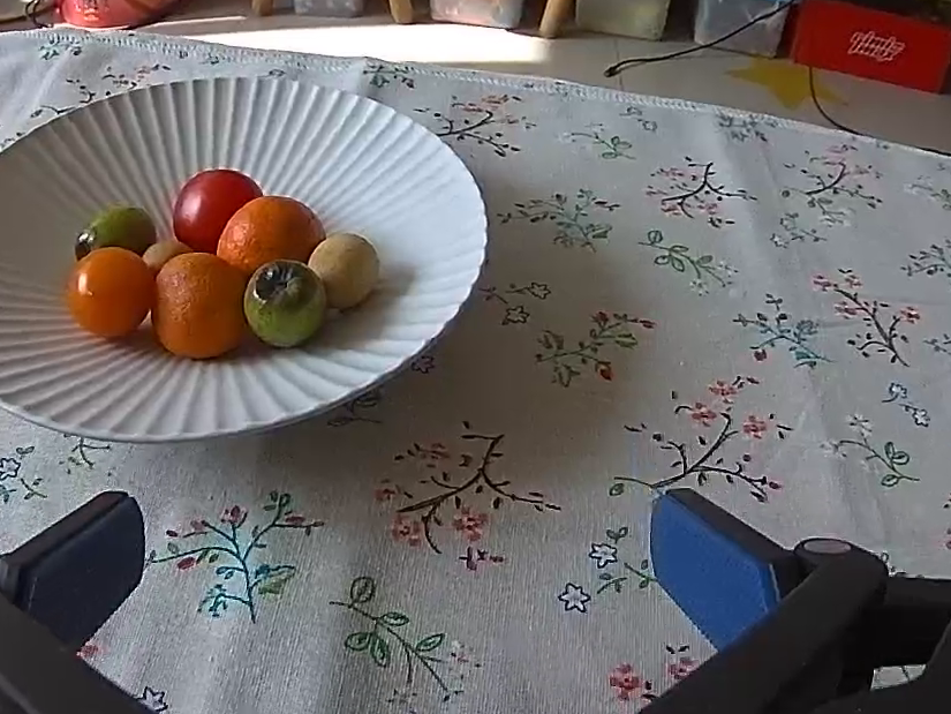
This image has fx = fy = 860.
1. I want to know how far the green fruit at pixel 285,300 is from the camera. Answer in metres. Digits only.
0.272
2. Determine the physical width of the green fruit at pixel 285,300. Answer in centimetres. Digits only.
2.6
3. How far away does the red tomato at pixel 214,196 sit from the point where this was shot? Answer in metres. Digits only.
0.328
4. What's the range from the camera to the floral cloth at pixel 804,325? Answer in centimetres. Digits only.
33.2
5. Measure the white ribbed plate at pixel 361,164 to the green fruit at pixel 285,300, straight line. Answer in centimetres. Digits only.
10.6
